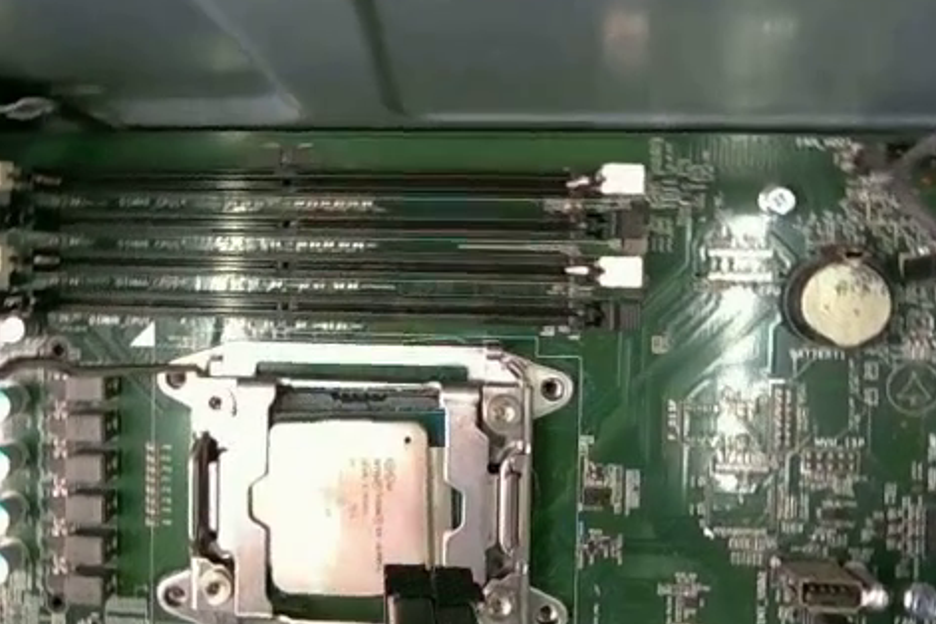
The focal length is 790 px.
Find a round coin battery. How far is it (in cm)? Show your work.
Pixel: (839, 301)
Opposite edges: (821, 345), (855, 253)
Size in the image = sqrt((855 - 821)^2 + (345 - 253)^2) = 98 px
Actual size: about 2.2 cm
Distance = focal length * actual size / size in the image = 790 * 2.2 / 98 = 17.7 cm
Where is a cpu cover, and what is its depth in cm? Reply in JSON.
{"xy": [225, 481], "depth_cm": 19.2}
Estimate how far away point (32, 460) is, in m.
0.205
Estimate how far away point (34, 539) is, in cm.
20.5
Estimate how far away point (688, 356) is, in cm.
18.9
